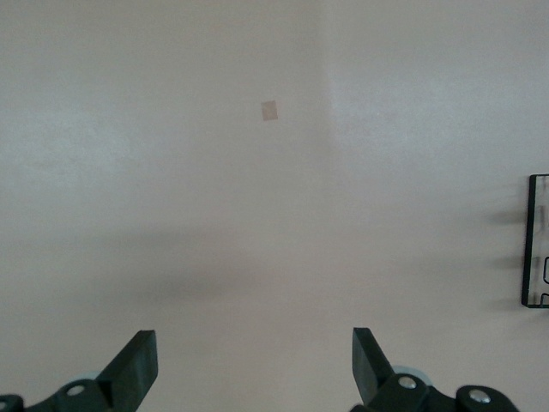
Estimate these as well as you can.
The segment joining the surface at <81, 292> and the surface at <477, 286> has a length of 27 in.
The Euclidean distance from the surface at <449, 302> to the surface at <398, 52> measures 17 in.
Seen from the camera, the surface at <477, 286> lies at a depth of 22 in.
